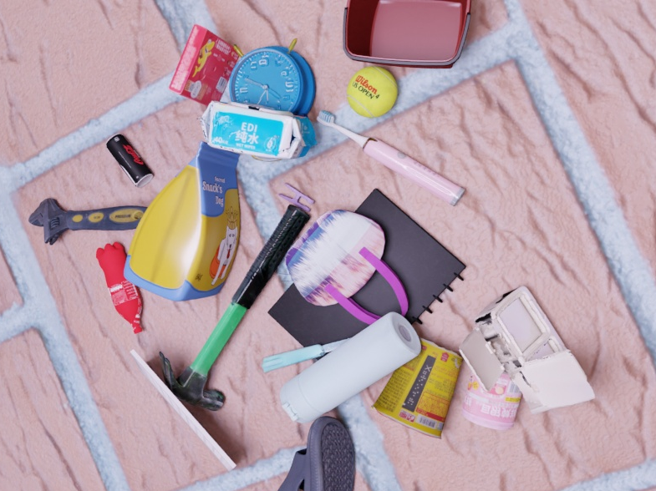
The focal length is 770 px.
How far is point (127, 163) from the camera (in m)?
1.123
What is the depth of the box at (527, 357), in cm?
91.0
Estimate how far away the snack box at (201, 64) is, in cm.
103.4
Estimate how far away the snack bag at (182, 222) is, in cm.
104.7
